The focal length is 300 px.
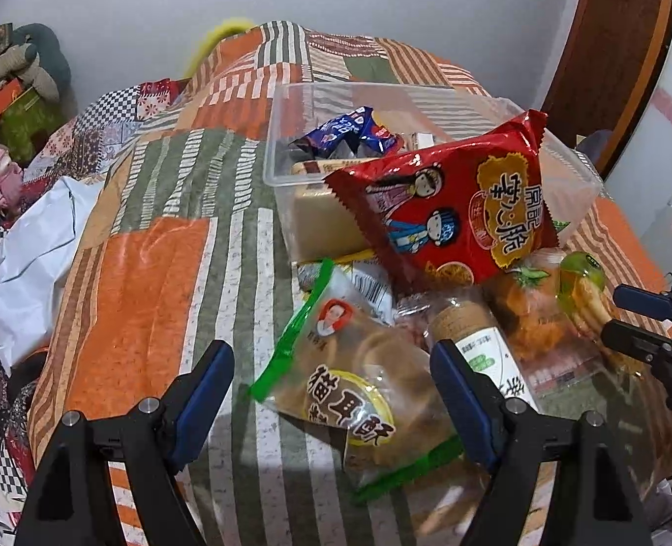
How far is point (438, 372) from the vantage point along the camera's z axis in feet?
0.34

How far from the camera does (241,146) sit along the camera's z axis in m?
0.27

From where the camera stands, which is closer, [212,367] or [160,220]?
[212,367]

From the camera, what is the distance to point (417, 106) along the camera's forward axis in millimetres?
259

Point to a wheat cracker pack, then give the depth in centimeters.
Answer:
(485,345), 12.9 centimeters

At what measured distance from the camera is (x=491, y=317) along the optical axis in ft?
0.48

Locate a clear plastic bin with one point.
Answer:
(574, 178)

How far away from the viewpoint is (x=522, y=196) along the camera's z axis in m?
0.13

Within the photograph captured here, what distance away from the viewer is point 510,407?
2.70 inches

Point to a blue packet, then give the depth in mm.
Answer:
(348, 131), 219 mm

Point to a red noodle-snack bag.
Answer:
[451, 207]

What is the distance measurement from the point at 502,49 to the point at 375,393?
216.4 cm

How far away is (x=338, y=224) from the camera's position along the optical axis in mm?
181

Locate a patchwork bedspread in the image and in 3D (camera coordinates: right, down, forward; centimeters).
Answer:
(161, 261), at (-13.2, -0.8, 20.1)

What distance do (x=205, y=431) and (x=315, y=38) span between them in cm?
72.5

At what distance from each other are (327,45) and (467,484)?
0.75 metres

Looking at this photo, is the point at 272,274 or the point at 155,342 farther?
the point at 272,274

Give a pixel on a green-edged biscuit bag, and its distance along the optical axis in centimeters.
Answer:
(357, 389), 11.4 centimeters

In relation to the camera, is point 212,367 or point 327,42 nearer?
point 212,367

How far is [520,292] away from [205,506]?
0.664 feet

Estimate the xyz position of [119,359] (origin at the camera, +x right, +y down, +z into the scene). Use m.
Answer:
(-0.136, 0.056, 0.150)

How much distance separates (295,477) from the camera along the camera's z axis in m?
0.12

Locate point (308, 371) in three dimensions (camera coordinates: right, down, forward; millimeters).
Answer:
(-12, 43, 127)
